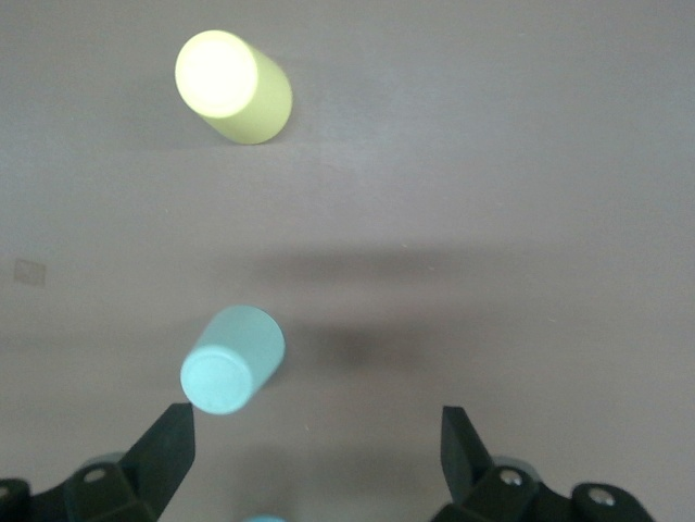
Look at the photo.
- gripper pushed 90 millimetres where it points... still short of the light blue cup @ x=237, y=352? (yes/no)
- Yes.
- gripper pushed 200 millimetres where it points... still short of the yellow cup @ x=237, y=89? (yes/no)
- No.
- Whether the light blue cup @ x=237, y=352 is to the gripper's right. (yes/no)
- No.
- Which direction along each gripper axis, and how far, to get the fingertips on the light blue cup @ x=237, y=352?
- Left by 2.8 inches, then down by 0.9 inches, then forward by 5.7 inches.
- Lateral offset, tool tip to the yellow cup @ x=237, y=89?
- Left by 2.5 inches.
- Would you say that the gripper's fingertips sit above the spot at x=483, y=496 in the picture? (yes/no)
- Yes.
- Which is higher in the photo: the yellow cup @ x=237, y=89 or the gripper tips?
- The yellow cup @ x=237, y=89.
